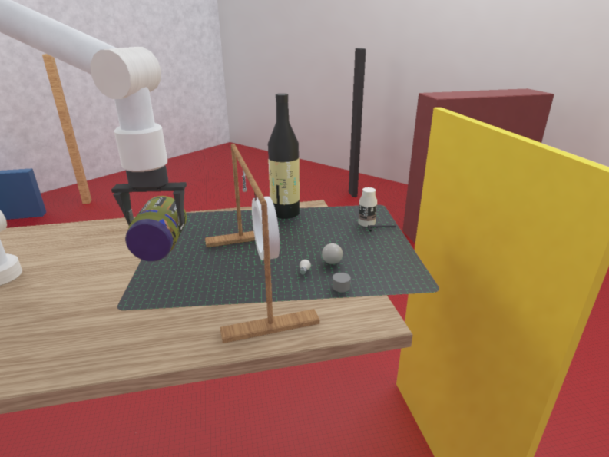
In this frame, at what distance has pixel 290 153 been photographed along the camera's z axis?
96.5 cm

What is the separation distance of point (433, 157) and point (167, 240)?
32.22 inches

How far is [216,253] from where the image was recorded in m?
0.88

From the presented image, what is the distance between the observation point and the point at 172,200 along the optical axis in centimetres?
64.1

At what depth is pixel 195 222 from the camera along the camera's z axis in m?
1.02

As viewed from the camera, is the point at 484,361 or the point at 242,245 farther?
the point at 484,361

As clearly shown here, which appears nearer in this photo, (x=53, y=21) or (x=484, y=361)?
(x=53, y=21)

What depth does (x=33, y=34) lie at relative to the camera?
20.19 inches

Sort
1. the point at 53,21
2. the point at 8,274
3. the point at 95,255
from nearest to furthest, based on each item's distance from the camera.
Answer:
the point at 53,21 → the point at 8,274 → the point at 95,255

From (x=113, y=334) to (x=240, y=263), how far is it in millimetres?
277

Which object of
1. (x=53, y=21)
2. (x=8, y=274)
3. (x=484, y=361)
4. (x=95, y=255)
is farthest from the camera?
(x=484, y=361)

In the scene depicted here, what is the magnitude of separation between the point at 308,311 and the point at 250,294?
0.12 m

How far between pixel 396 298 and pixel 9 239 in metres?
1.66

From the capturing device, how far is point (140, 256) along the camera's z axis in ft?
1.93

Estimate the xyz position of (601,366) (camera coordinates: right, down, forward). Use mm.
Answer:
(1215, 565, 1659)

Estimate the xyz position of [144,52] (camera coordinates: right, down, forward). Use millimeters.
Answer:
(-206, -227, 522)

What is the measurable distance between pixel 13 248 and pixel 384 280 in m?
0.82

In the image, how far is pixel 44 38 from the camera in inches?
20.12

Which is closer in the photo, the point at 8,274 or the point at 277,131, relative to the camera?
the point at 8,274

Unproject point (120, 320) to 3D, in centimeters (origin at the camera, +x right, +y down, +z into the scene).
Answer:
(-31.2, 15.6, 68.4)

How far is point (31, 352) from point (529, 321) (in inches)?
35.54

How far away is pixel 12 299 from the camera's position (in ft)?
2.42

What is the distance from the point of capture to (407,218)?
2655mm
